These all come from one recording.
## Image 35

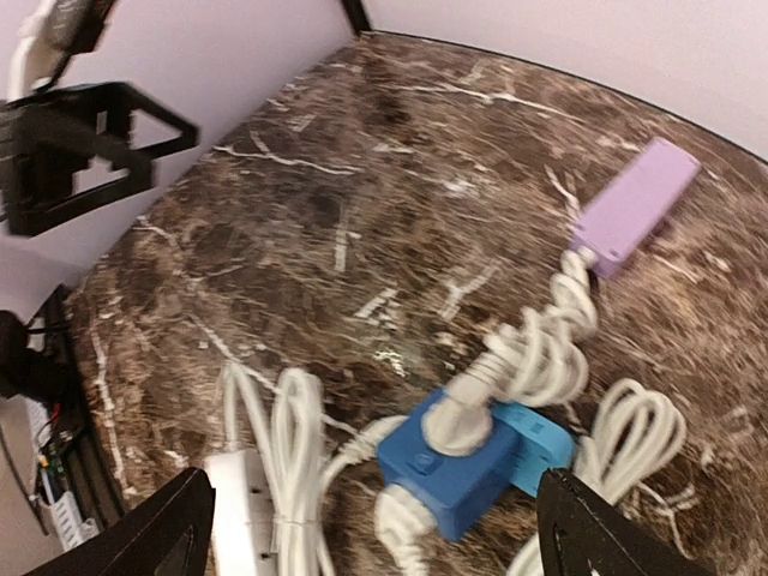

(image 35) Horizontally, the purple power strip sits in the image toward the right.
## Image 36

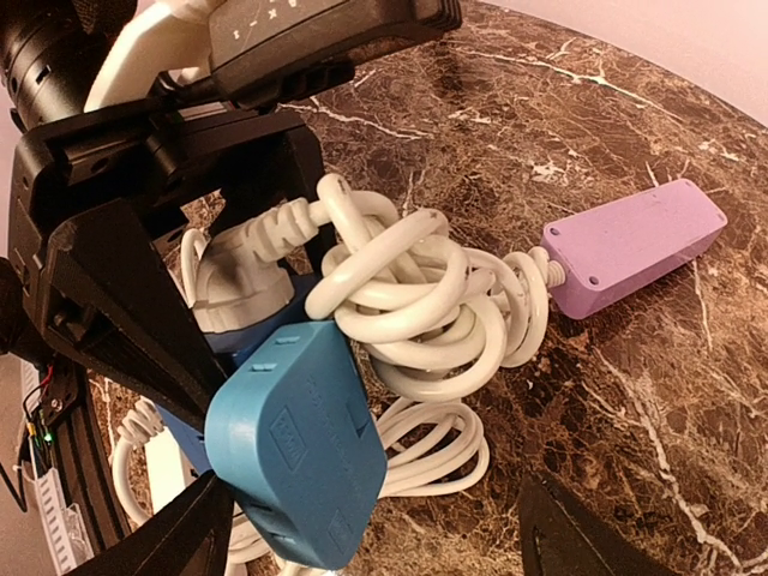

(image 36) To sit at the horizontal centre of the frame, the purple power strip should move left.
